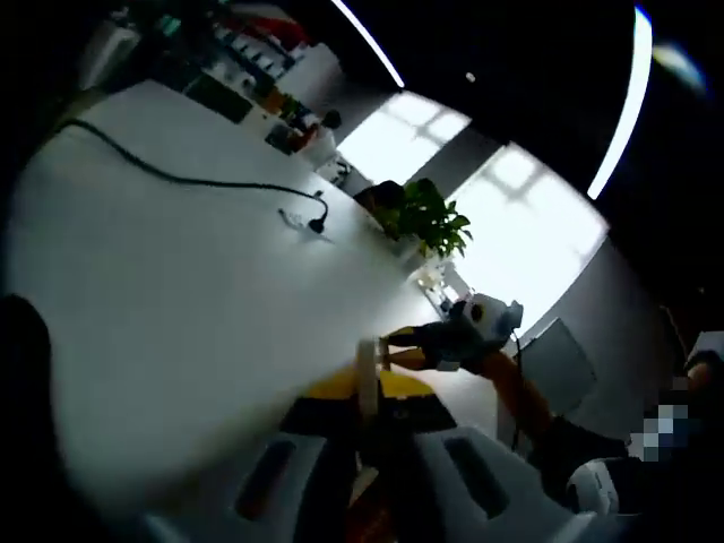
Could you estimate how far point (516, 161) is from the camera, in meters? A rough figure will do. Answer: 2.2
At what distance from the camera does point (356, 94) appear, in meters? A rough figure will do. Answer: 3.8
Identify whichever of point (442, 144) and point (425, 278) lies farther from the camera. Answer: point (442, 144)
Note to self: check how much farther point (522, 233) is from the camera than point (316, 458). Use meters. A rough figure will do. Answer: 2.1
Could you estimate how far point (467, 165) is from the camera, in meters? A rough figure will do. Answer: 2.5
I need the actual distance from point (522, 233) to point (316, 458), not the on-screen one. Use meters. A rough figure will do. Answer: 2.7
